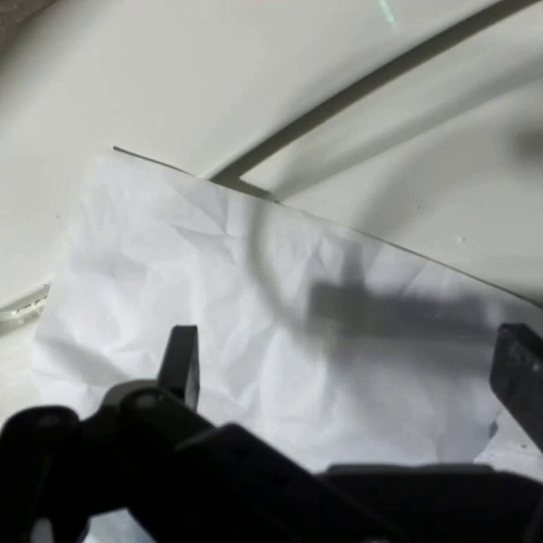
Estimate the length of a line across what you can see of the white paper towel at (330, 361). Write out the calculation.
Real span: about 20.5 cm
Opposite edges: (59, 270), (495, 416)
Span in pixels = sqrt((495 - 59)^2 + (416 - 270)^2) = 460 px
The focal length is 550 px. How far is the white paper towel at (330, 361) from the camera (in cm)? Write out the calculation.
Depth = focal length * real span / span in pixels = 550 * 20.5 / 460 = 24.5 cm
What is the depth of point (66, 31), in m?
0.263
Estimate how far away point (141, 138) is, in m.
0.244
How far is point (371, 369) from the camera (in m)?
0.241
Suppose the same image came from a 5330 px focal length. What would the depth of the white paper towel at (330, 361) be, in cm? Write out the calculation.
Depth = focal length * real span / span in pixels = 5330 * 20.5 / 460 = 237.5 cm
